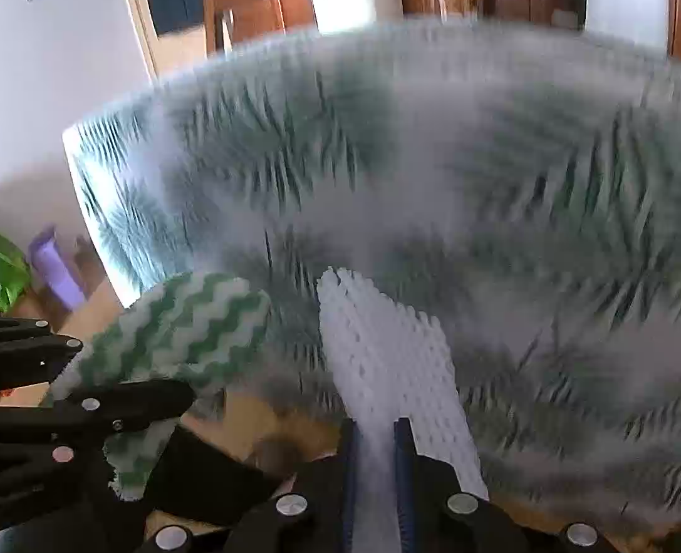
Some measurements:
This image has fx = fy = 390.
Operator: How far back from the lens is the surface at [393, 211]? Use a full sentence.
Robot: The distance from the camera to the surface at [393, 211] is 8.5 inches.
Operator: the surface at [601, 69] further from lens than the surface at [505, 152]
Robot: Nope
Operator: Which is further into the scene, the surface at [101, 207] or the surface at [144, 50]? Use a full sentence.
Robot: Between the surface at [144, 50] and the surface at [101, 207], the one that lies farther from the camera is the surface at [144, 50].
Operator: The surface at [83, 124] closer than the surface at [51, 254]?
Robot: Yep
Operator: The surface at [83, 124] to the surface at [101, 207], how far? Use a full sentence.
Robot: The distance of the surface at [83, 124] from the surface at [101, 207] is about 4.4 inches.
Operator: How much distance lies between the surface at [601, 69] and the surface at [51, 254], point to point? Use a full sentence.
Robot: The 3D distance between the surface at [601, 69] and the surface at [51, 254] comes to 66.4 inches.
